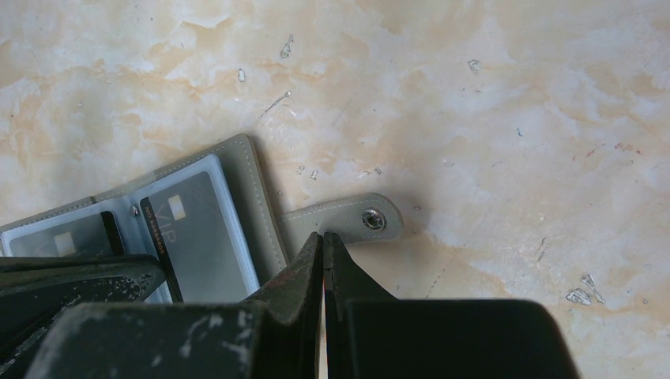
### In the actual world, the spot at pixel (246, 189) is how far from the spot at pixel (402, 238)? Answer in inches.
Between the spot at pixel (246, 189) and the spot at pixel (402, 238), the distance is 2.9 inches.

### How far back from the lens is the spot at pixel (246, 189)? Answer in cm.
The spot at pixel (246, 189) lies at roughly 15.5 centimeters from the camera.

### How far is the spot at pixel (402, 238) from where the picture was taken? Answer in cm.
The estimated depth of the spot at pixel (402, 238) from the camera is 14.4 centimeters.

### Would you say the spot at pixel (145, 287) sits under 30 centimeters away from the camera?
Yes.

